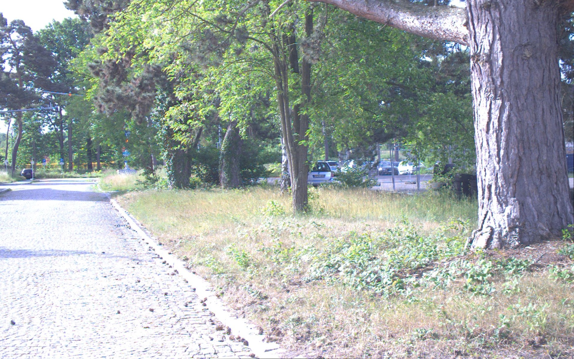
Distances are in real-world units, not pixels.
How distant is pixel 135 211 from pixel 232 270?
19.5 metres

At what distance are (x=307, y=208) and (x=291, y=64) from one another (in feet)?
10.0

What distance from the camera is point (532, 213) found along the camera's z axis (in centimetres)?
1026

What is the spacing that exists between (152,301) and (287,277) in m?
1.62

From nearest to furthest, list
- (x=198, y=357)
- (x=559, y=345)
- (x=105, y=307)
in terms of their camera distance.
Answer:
(x=559, y=345), (x=198, y=357), (x=105, y=307)

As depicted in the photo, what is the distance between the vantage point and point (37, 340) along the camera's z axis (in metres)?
9.02

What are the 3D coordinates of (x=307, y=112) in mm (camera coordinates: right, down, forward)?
(548, -1565, 25544)

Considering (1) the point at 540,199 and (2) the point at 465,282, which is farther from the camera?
(1) the point at 540,199

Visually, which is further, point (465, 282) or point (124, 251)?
point (124, 251)

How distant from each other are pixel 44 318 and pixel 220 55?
9.54m

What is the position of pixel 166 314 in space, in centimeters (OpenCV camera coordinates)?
(-122, 142, 1057)

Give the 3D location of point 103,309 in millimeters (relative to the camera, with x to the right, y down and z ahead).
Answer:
(-1933, 1410, 10896)

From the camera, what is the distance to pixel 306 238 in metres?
15.8

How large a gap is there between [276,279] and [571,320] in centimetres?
464

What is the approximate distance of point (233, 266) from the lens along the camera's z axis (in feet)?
43.8

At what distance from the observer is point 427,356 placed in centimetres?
692

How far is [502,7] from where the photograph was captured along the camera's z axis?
1037 centimetres

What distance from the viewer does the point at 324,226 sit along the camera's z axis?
1826 centimetres

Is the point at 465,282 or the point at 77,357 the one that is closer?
the point at 77,357

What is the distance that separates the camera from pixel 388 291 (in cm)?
896

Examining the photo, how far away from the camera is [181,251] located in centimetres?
1688

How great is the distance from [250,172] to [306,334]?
32.6 metres

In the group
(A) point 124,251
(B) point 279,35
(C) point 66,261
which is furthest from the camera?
(B) point 279,35
